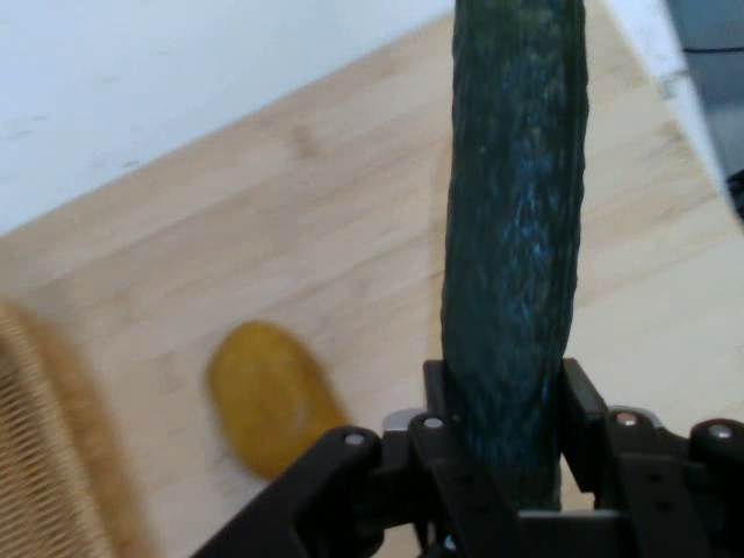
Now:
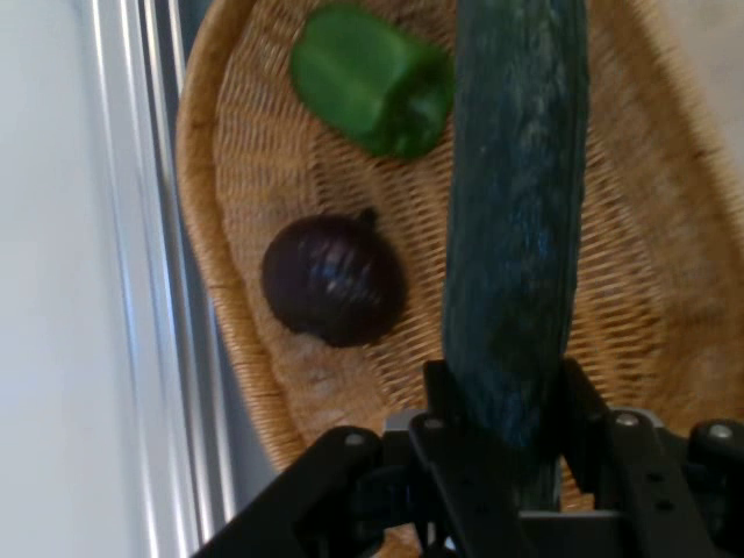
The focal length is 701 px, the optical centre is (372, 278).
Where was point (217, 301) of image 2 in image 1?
out of view
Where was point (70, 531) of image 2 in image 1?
out of view
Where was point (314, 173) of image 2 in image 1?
out of view
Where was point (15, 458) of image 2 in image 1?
out of view
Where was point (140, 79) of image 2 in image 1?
out of view
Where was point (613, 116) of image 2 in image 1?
[58, 491]
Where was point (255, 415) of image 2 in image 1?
out of view
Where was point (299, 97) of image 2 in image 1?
out of view
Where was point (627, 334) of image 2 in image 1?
out of view
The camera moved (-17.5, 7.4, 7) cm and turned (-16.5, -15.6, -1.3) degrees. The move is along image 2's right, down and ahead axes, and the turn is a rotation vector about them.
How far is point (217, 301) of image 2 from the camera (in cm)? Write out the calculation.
Same point in image 1: out of view, so can't triangulate
Depth by eye ~ 37.7 cm
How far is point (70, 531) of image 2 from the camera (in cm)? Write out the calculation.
Same point in image 1: out of view, so can't triangulate
Depth by eye ~ 55.3 cm
